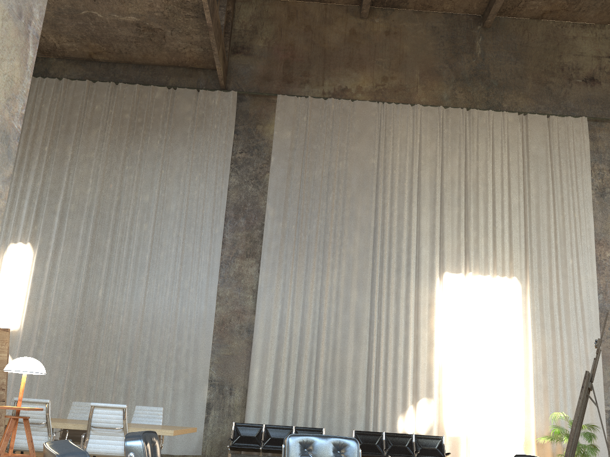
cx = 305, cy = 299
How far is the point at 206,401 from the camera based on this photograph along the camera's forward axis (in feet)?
36.8

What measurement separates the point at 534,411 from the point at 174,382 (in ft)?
25.5

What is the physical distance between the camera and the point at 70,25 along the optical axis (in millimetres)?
11925

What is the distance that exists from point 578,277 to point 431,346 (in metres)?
3.85

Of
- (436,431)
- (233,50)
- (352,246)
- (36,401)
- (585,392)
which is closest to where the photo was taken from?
(585,392)

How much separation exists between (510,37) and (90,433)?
13655 millimetres

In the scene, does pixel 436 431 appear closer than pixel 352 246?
Yes

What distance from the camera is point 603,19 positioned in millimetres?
13584

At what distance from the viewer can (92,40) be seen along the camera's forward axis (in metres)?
12.4

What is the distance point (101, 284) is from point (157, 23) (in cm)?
595

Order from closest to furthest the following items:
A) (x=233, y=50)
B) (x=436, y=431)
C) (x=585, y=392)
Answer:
(x=585, y=392), (x=436, y=431), (x=233, y=50)

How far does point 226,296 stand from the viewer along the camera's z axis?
11.9 meters

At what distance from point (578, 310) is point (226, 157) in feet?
29.1

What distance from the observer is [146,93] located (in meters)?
12.7

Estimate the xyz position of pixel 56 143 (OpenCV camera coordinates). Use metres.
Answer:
(-5.92, -3.72, 12.45)

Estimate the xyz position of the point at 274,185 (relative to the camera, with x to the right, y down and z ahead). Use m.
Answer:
(-0.71, -2.66, 12.30)

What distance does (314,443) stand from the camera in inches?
163

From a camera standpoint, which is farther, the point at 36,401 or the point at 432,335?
the point at 432,335

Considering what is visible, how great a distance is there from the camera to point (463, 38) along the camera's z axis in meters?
13.5

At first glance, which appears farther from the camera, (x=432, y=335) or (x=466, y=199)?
(x=466, y=199)

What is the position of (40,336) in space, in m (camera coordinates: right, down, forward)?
(-5.75, 0.81, 11.40)

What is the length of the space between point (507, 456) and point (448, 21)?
1089cm

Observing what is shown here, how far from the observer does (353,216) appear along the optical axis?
12173 mm
